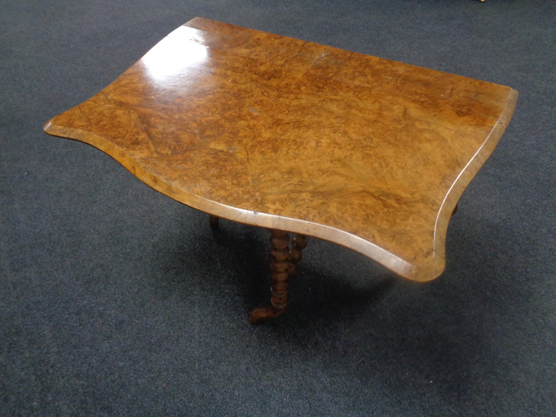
The leg foot @ (264,313) and the wooden table base @ (278,270) are 0.15 meters apart.
The estimated depth of the wooden table base from the camera is 1.27 meters.
The camera sees the leg foot @ (264,313) at a depth of 1.37 meters.
